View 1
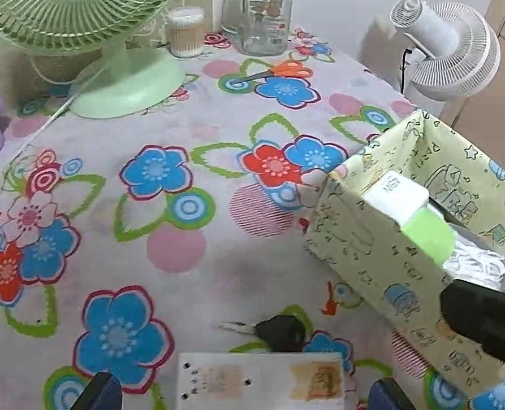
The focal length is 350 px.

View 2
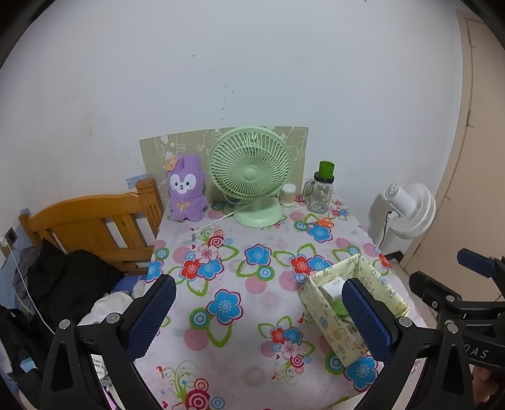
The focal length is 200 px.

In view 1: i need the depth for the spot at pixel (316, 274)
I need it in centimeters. 29.6 centimetres.
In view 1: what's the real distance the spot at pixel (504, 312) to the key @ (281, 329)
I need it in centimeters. 20.1 centimetres.
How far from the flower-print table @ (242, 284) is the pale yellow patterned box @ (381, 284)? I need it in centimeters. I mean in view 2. 33.6 centimetres.
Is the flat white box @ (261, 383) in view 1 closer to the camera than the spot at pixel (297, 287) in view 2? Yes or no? Yes.
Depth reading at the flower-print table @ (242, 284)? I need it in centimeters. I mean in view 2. 47.2 centimetres.
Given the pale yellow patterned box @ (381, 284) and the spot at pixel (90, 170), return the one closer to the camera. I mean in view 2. The pale yellow patterned box @ (381, 284).
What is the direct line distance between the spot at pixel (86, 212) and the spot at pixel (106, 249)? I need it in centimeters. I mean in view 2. 23.2 centimetres.
